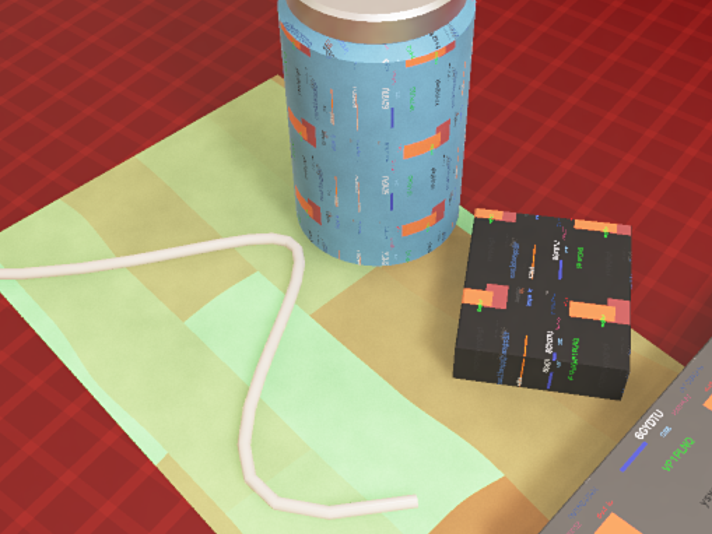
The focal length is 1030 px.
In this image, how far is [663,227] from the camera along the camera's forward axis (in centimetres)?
54.8

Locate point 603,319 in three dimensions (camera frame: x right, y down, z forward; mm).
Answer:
(113, 24, 475)

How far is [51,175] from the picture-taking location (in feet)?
1.914

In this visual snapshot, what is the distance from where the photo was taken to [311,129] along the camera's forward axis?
472 millimetres

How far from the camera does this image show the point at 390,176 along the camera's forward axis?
478mm

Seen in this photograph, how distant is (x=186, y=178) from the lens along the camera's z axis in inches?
22.79

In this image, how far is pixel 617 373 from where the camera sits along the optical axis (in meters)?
0.460

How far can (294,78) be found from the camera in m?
0.461

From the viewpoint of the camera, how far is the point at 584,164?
58.0 centimetres

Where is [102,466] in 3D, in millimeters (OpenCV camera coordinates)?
(-113, 89, 459)

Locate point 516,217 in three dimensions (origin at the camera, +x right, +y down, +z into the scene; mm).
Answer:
(80, -25, 519)

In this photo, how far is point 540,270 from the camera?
49.5cm
